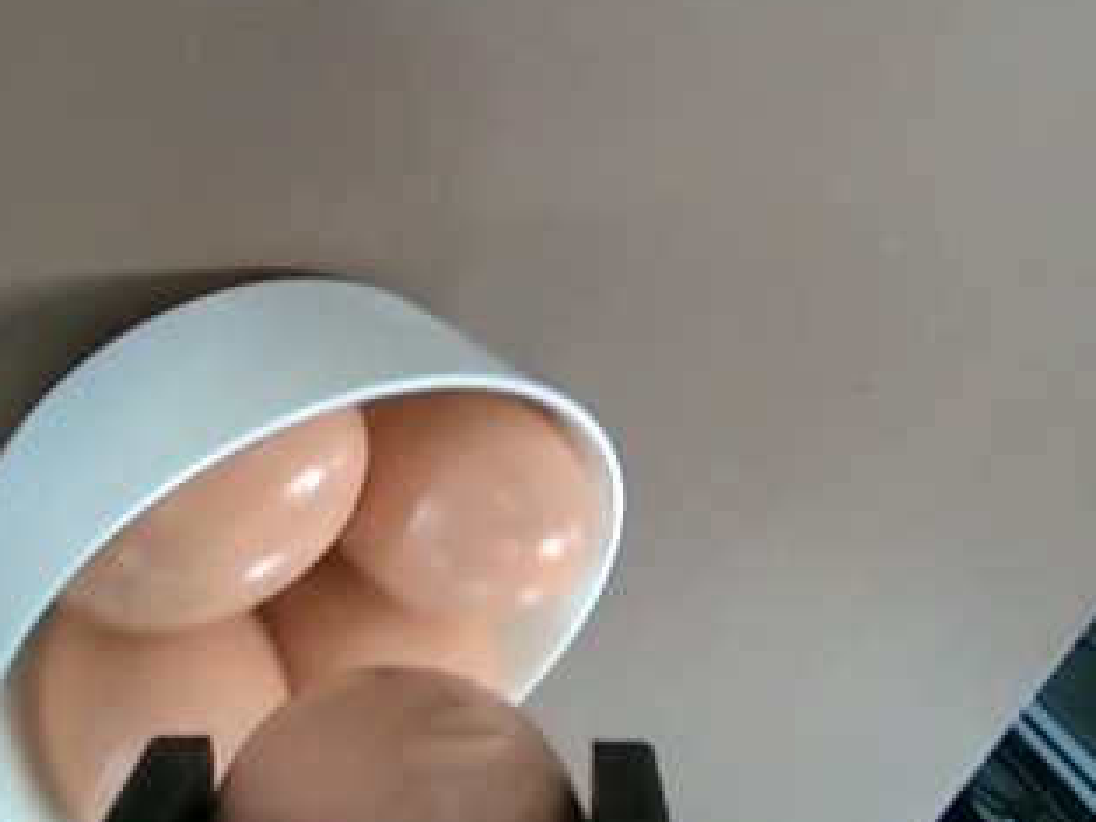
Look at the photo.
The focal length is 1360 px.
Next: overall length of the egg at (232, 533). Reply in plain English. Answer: Roughly 4.7 centimeters at its longest.
